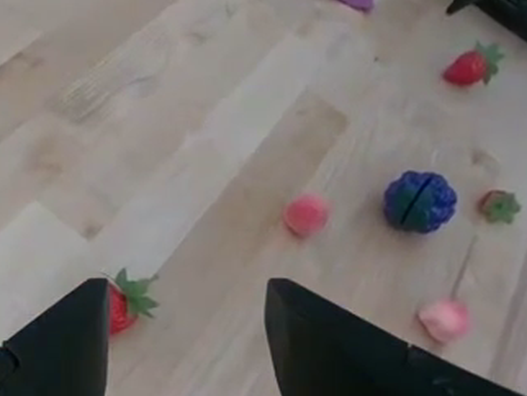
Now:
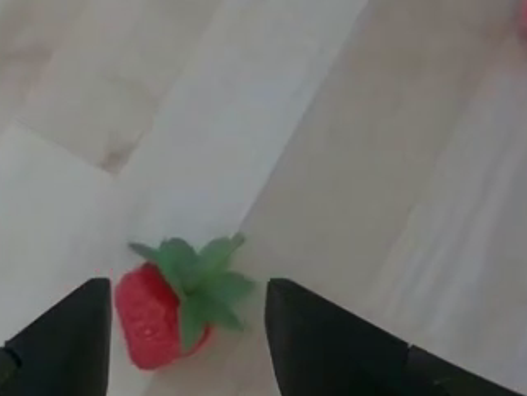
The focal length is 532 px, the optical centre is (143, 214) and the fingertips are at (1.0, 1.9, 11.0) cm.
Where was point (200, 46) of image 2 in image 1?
[143, 187]
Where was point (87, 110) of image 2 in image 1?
[78, 204]
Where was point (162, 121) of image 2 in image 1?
[119, 219]
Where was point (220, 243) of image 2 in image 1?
[143, 280]
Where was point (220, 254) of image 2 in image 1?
[143, 284]
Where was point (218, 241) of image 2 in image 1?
[142, 279]
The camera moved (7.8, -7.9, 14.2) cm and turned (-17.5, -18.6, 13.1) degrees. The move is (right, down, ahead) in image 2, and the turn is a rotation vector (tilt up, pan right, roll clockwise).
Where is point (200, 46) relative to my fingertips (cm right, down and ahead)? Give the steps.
Same point in image 1: (143, 187)
Lens distortion: small
With the camera's turn undone = (143, 187) rotated by (17.5, 18.6, -13.1) degrees = (301, -11)
Parallax in x = 301 - 200 = 101 px
Pixels from centre = 301 - 143 = 158 px
Depth = (focal length * move right - pixels from centre * move ahead) / parallax = (532 * 7.8 - 158 * 14.2) / 101 = (4149.6 - 2243.6) / 101 = 1906 / 101 = 18.9 cm
Right of the camera = (x - centre x) * depth / focal length = (200 - 143) * 18.9 / 532 = 2.0 cm
Down from the camera = (y - centre y) * depth / focal length = (46 - 214) * 18.9 / 532 = -6.0 cm
From the fingertips = (right, down, depth) - fingertips = (2.0, -6.0, 18.9) - (1.0, 1.9, 11.0) = (1.0, -7.9, 7.9) cm
Between the fingers? no
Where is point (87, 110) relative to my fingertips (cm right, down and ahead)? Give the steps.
Same point in image 1: (78, 204)
Lens distortion: small
With the camera's turn undone = (78, 204) rotated by (17.5, 18.6, -13.1) degrees = (233, 30)
Parallax in x = 233 - 87 = 146 px
Pixels from centre = 233 - 143 = 90 px
Depth = (focal length * move right - pixels from centre * move ahead) / parallax = (532 * 7.8 - 90 * 14.2) / 146 = (4149.6 - 1278) / 146 = 2871.6 / 146 = 19.7 cm
Right of the camera = (x - centre x) * depth / focal length = (87 - 143) * 19.7 / 532 = -2.1 cm
Down from the camera = (y - centre y) * depth / focal length = (110 - 214) * 19.7 / 532 = -3.9 cm
From the fingertips = (right, down, depth) - fingertips = (-2.1, -3.9, 19.7) - (1.0, 1.9, 11.0) = (-3.1, -5.8, 8.7) cm
Between the fingers? no
